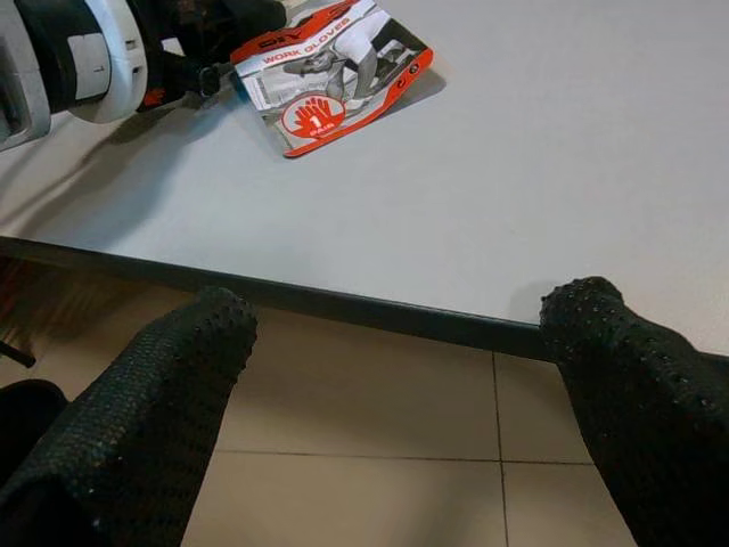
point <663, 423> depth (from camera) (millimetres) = 63
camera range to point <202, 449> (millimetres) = 76
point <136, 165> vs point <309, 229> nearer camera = point <309, 229>
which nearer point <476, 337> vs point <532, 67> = point <476, 337>
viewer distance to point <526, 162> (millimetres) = 159
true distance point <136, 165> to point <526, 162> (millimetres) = 177
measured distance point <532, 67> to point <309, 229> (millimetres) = 113
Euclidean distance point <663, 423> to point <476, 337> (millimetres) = 76
